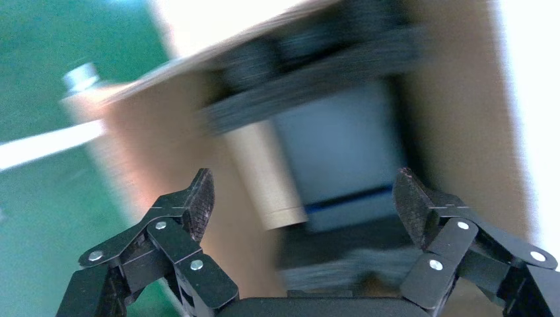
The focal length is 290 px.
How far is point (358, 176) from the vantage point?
0.39 meters

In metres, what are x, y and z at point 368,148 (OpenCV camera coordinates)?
(0.114, -0.018, 0.371)

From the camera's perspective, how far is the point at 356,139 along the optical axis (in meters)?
0.37

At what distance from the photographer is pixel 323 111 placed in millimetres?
355

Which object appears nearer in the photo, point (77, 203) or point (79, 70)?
point (79, 70)

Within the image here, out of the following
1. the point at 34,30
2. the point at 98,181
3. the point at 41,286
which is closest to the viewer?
the point at 34,30

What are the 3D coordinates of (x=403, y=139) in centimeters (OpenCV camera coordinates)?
(15.4, -2.8, 36.0)

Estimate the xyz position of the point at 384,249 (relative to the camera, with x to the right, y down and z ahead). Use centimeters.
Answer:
(12.9, 11.0, 35.8)

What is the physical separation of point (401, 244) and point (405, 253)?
1.2 cm

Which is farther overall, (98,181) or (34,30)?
(98,181)

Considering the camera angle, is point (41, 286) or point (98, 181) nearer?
point (98, 181)

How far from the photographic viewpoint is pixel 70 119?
40.2 cm

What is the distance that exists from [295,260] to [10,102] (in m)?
0.46

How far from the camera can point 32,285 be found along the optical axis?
592 mm

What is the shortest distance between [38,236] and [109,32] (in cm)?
41.9

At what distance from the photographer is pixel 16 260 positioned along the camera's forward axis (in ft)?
1.84

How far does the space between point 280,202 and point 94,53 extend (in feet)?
1.02

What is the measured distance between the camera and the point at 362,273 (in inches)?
14.66

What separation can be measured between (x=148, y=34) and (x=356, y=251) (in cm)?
37.1

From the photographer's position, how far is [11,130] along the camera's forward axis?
0.42 metres

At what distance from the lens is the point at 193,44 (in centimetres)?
33.2

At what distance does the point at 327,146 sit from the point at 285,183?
3.16 inches

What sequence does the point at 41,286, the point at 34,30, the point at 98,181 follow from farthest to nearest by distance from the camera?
the point at 41,286 > the point at 98,181 > the point at 34,30
